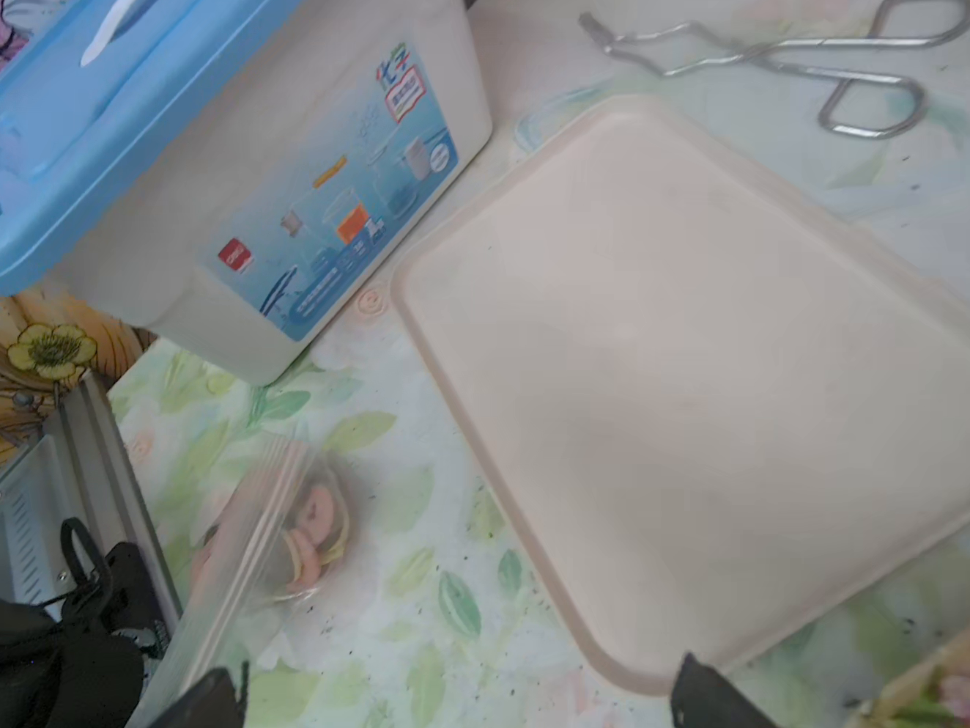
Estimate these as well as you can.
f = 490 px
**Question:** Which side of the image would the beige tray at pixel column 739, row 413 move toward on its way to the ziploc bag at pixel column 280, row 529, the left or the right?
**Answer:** left

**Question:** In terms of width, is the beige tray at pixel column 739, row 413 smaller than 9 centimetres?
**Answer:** no

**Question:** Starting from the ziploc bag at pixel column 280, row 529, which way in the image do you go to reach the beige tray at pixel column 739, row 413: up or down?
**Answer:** up

